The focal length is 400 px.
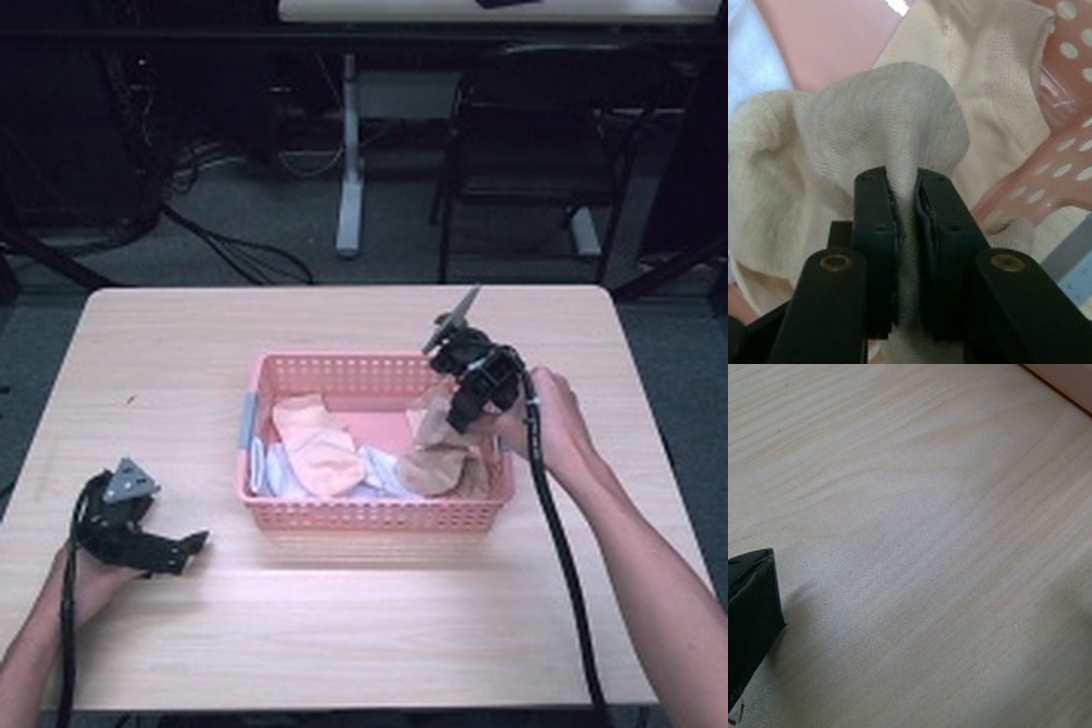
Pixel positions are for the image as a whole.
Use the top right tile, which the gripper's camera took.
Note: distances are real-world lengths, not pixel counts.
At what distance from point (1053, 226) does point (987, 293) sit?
151mm

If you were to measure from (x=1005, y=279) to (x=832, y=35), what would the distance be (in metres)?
0.15

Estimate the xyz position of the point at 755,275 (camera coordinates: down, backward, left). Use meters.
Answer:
(0.040, -0.164, 0.066)

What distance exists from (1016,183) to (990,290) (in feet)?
0.42

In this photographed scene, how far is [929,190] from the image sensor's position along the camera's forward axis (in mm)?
95

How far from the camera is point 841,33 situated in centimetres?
18.4

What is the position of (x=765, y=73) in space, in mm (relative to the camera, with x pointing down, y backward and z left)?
(-49, -172, 65)

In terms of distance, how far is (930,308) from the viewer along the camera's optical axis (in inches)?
3.24

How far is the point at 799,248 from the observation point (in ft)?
0.50

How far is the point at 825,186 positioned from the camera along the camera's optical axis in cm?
14.8

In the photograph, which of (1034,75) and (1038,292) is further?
(1034,75)

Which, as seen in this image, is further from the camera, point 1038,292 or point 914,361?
point 914,361

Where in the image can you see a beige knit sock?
(861,141)

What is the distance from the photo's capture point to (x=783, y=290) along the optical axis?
0.549ft

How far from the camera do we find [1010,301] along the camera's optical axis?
6.3cm

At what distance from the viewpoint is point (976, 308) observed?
0.07 metres

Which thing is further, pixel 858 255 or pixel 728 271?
pixel 728 271

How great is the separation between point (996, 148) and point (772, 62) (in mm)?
112
